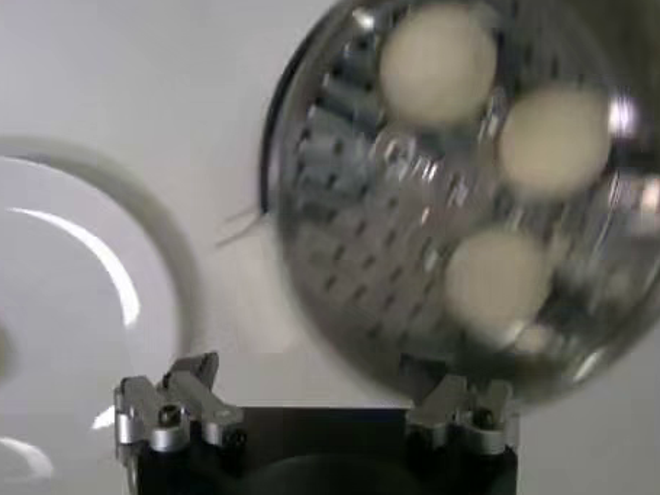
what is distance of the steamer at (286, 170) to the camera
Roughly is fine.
The camera is 13 in from the steamer at (286, 170).

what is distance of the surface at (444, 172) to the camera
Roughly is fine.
The camera is 14 in from the surface at (444, 172).

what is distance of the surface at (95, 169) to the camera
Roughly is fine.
The camera is 17 in from the surface at (95, 169).

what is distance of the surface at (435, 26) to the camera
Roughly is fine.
The camera is 13 in from the surface at (435, 26).

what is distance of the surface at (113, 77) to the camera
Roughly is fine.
The camera is 16 in from the surface at (113, 77).

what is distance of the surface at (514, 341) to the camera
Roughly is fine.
The camera is 14 in from the surface at (514, 341).

